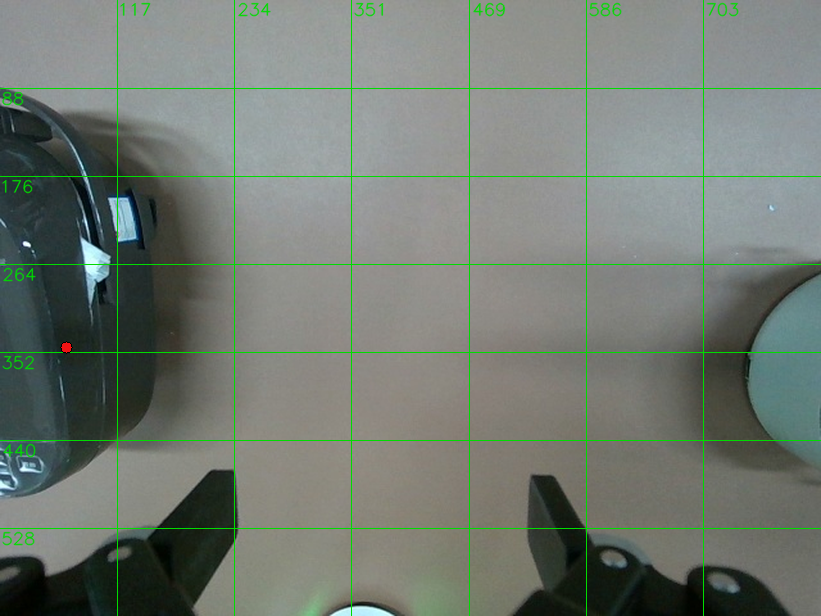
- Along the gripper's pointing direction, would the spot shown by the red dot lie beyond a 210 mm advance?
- Yep.
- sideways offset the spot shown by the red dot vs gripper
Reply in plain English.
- Roughly 309 mm to the left for the spot shown by the red dot.
